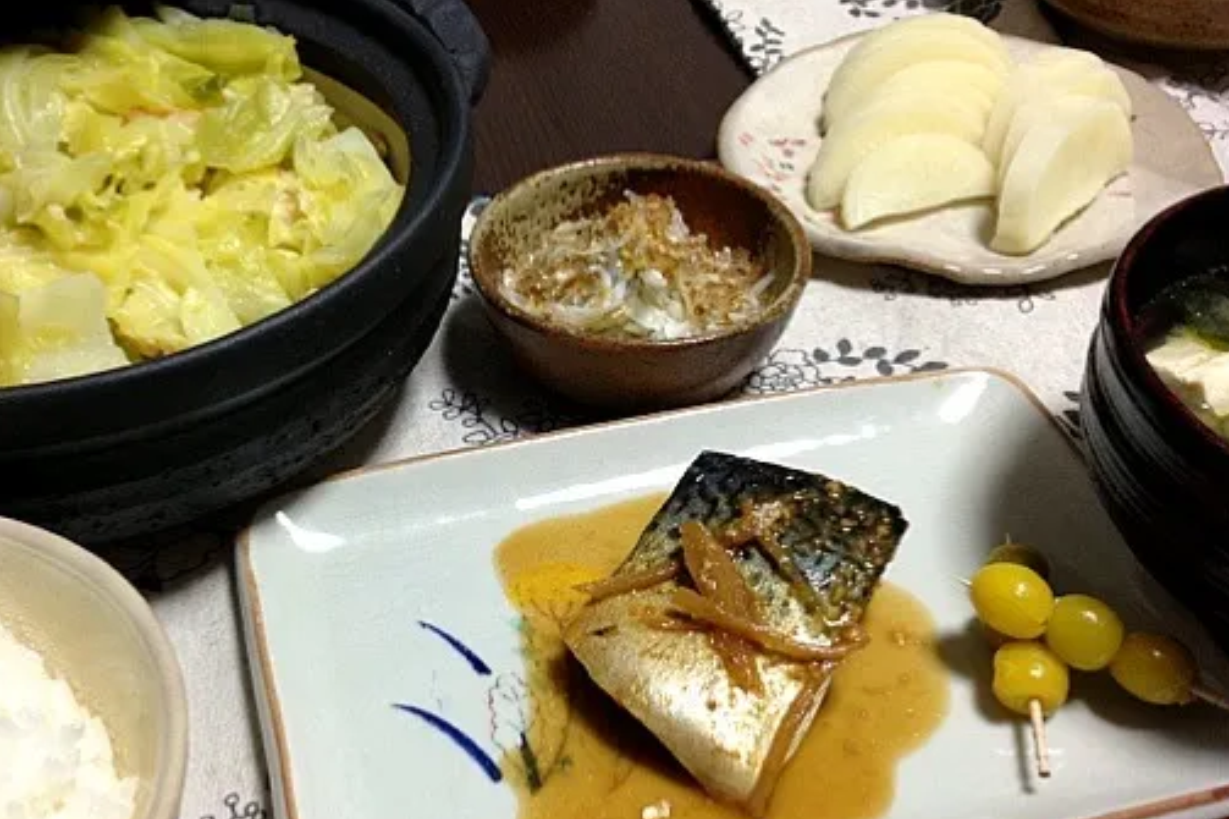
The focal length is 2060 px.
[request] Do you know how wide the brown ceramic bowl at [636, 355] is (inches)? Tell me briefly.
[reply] Approximately 3.5 inches.
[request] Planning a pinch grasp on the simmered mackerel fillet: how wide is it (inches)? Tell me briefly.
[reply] About 2.8 inches, judging by the image.
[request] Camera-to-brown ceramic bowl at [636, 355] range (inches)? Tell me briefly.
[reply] Close to 20.8 inches.
